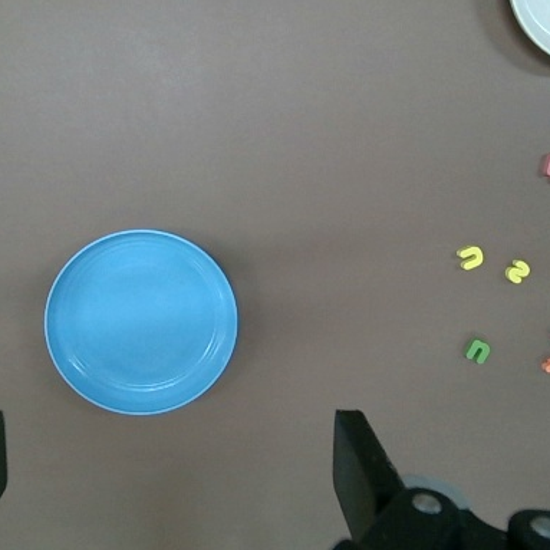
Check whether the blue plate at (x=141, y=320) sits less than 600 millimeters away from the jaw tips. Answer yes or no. yes
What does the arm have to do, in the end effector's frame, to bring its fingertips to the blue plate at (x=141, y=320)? 60 millimeters left, 91 millimeters down and 421 millimeters forward
